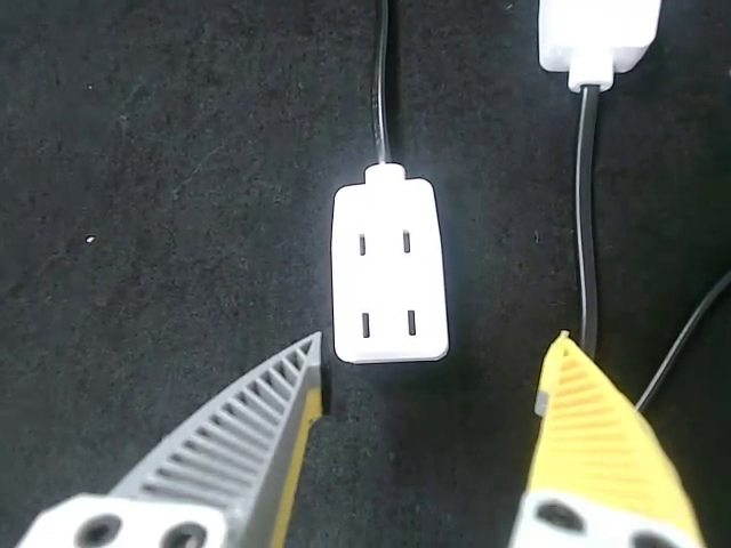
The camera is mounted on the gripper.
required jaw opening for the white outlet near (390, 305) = 2.8 cm
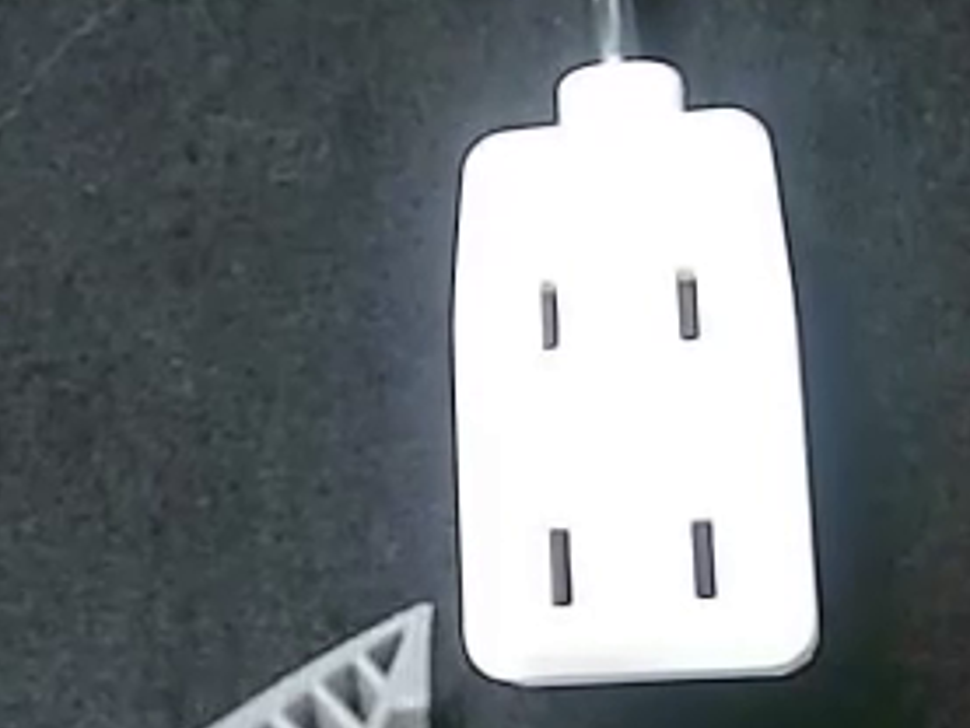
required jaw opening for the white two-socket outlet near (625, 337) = 2.9 cm
